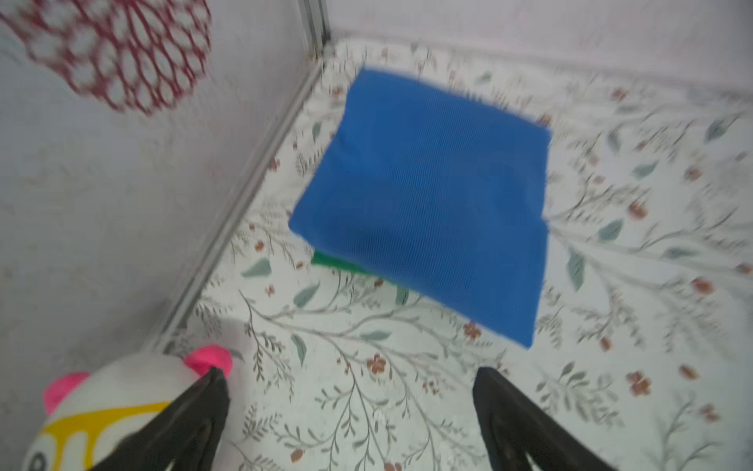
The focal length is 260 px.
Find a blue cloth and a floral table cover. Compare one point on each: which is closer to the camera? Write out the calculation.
Blue cloth: at (422, 201), depth: about 21.2 cm
Floral table cover: at (357, 360), depth: about 23.9 cm
Compare the depths: 21.2 < 23.9
Closer to the camera: blue cloth
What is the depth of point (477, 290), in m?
0.19
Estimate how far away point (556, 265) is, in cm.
24.9
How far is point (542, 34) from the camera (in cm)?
34.2
